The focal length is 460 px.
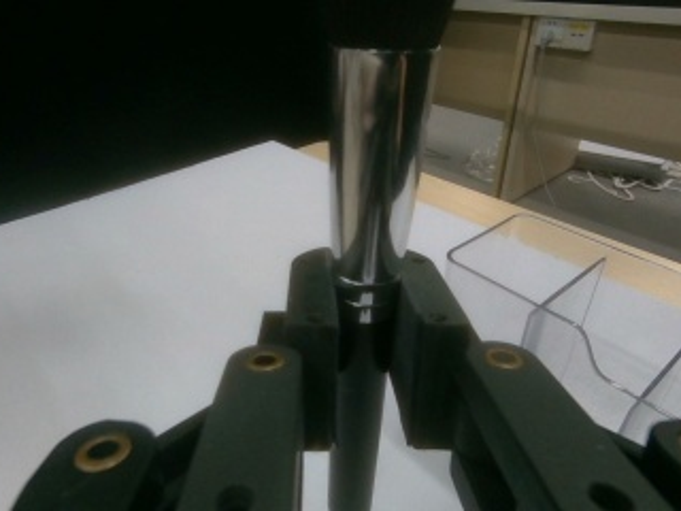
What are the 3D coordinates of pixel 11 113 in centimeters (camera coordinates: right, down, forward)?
(-42.2, -18.2, 56.8)

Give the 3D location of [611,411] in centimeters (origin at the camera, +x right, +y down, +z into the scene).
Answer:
(9.4, 5.4, 16.4)

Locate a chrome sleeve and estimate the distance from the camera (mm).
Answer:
(377, 182), 62 mm

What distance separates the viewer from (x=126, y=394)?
0.262m

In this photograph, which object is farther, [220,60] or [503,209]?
[220,60]

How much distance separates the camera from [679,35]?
1.172m

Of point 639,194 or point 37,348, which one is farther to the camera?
point 639,194

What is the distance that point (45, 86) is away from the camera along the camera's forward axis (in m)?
0.597

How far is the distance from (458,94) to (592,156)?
0.686m

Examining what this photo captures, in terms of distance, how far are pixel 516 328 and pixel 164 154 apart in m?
0.727

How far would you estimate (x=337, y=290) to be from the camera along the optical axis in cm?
8.5

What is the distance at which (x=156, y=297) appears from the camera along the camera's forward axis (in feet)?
1.110

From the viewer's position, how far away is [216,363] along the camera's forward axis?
28.3cm

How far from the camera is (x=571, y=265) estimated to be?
0.219m

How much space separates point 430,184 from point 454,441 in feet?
1.555

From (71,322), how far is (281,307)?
149mm

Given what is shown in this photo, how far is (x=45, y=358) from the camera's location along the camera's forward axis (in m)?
0.285

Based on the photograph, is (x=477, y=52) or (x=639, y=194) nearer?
(x=477, y=52)
